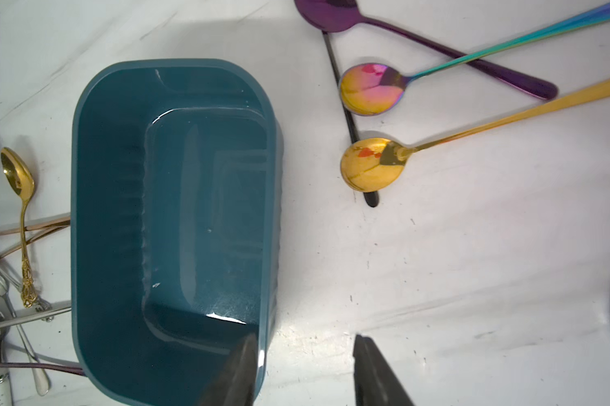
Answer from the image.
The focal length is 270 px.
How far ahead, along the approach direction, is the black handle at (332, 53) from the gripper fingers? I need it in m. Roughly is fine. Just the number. 0.19
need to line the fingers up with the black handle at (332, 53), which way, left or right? right
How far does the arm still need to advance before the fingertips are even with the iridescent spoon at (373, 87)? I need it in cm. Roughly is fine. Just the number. 16
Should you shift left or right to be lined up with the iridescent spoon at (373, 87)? right
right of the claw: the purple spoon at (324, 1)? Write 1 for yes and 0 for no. 1
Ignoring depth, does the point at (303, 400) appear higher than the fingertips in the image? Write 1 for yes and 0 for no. 0
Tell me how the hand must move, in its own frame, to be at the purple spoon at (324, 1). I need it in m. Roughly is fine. right 0.01, up 0.12, forward 0.19
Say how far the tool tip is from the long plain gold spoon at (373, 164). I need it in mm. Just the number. 144
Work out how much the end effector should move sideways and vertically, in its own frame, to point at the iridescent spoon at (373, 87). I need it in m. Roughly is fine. right 0.05, up 0.06
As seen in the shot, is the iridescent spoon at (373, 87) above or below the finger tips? above
